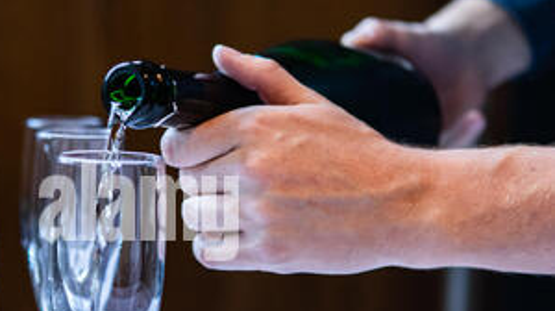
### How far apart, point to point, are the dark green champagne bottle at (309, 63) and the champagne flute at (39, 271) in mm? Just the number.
209

